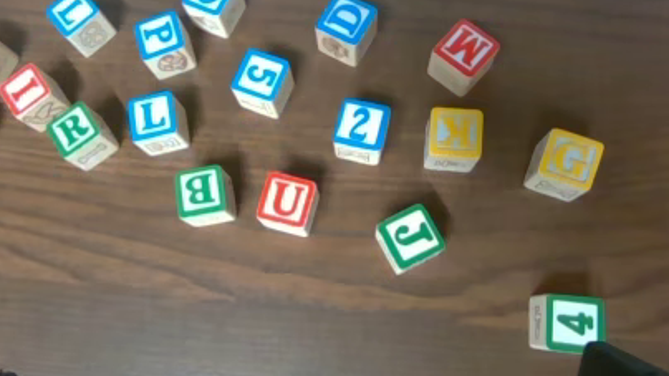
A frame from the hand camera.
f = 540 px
How far into the scene is the spot at pixel (81,181), counting from the camera? Answer in a sentence.
The depth is 36.4 centimetres.
Please compare the spot at pixel (267,55) and the spot at pixel (582,322) and say which is nearer to the camera. Answer in a sentence.
The spot at pixel (582,322) is closer.
Tell me the distance between the spot at pixel (582,322) and the spot at pixel (267,55). Tell me briefly.
Estimated: 24.1 centimetres.
Give me the range from the camera to the spot at pixel (399,116). Tell me briefly.
36.5 centimetres or so.
Distance between the spot at pixel (540,272) and the spot at pixel (148,168) please
Answer in a sentence.
It's about 26.3 centimetres.
